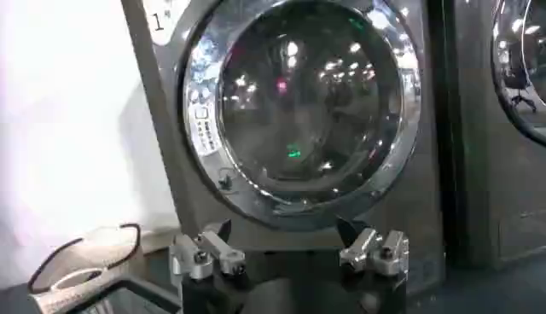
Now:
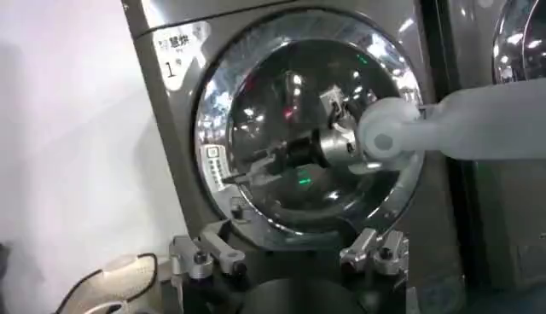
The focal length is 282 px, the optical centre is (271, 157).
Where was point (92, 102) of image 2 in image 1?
[74, 64]
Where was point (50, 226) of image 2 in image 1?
[27, 192]
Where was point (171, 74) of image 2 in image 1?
[158, 27]
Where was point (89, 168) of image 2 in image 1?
[69, 134]
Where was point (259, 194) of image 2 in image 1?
[249, 161]
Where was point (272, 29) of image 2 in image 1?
out of view
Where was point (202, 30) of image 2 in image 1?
out of view
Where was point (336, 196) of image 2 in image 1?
[327, 167]
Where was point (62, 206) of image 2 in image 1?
[40, 173]
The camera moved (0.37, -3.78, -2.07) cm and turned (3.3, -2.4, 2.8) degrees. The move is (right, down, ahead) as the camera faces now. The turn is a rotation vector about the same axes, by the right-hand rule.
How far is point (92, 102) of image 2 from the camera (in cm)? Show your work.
Match in image 1: (74, 64)
Lens distortion: small
With the camera's turn undone = (74, 64) rotated by (-3.3, 2.4, -2.8) degrees = (90, 93)
Parallax in y = 93 − 102 = -9 px, too small to triangulate
Estimated depth ≈ 129.6 cm
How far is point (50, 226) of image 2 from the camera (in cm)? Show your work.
Match in image 1: (27, 192)
Lens distortion: small
With the camera's turn undone = (27, 192) rotated by (-3.3, 2.4, -2.8) degrees = (47, 218)
Parallax in y = 218 − 226 = -8 px, too small to triangulate
Estimated depth ≈ 131.8 cm
